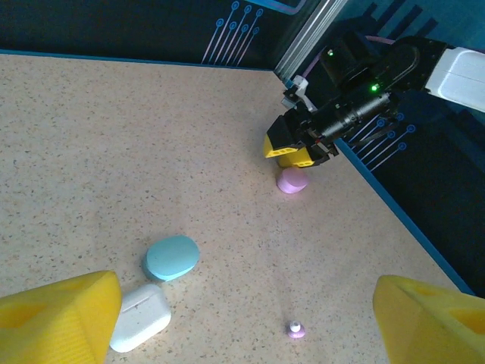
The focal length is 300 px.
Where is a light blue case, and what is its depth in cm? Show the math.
Pixel: (172, 255)
Opposite edges: (143, 269), (197, 246)
Size in pixels = sqrt((197 - 143)^2 + (269 - 246)^2) = 59 px
True size: about 6.1 cm
Depth = focal length * true size / size in pixels = 300 * 6.1 / 59 = 31.0 cm
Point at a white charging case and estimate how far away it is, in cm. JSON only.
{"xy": [145, 315], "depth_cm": 26.3}
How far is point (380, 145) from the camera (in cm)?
70.8
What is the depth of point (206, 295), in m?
0.33
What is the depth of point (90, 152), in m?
0.36
